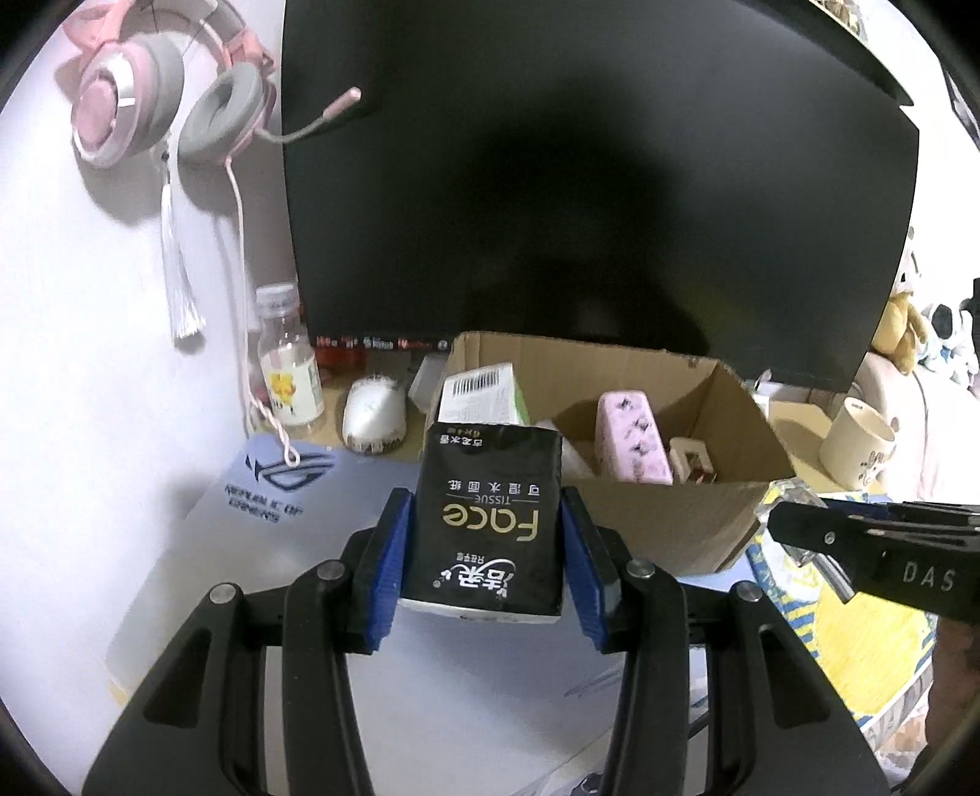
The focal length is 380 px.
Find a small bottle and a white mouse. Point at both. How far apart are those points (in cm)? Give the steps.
Small bottle: at (287, 357), depth ≈ 30.8 cm
White mouse: at (375, 399), depth ≈ 34.5 cm
Difference across the image ≈ 8.5 cm
Depth difference = 34.5 − 30.8 = 3.7 cm
Distance = √(difference across the image² + depth difference²) = √(8.5² + 3.7²) = 9.3 cm
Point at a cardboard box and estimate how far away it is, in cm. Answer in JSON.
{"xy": [692, 529], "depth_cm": 18.6}
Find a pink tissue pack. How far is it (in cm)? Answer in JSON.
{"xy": [631, 452], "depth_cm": 24.0}
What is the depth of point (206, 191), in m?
0.25
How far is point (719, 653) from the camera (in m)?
0.06
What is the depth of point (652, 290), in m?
0.27
